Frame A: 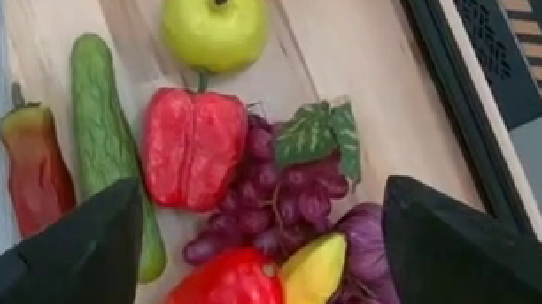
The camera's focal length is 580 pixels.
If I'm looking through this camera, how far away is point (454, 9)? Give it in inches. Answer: 18.6 inches
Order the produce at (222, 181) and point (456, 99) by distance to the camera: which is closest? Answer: the produce at (222, 181)
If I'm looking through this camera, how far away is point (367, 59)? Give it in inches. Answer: 18.1 inches
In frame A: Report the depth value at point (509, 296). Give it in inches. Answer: 2.8 inches
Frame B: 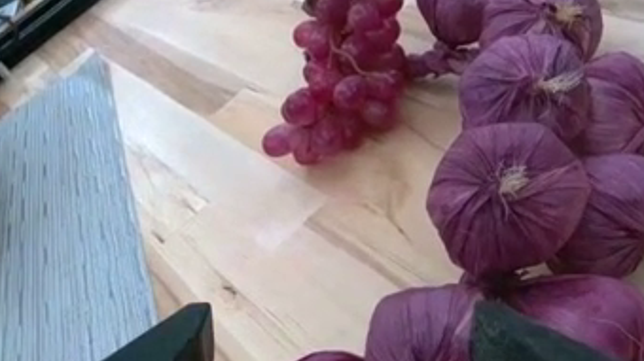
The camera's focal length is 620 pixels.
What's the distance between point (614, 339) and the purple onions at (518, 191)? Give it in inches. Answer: 2.0 inches
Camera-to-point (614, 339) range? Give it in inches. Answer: 7.1 inches
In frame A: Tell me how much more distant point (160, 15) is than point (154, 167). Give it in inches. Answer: 2.2 inches
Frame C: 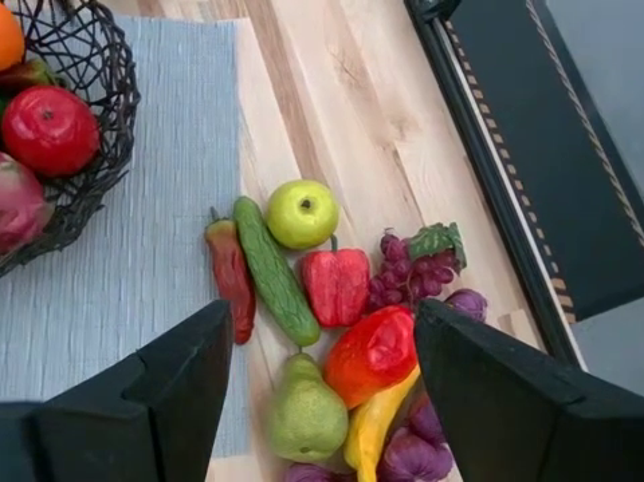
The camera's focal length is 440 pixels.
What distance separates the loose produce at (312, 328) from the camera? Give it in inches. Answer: 16.6 inches
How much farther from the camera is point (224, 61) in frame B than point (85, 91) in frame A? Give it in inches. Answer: 4.5 inches
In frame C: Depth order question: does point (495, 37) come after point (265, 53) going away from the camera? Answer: yes
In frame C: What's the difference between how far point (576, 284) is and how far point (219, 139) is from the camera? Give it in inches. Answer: 45.5 inches
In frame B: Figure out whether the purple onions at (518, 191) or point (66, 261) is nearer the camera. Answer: the purple onions at (518, 191)
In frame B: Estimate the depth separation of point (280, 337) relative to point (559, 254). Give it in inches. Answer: 2.7 inches
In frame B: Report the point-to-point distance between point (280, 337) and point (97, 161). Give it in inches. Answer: 9.8 inches
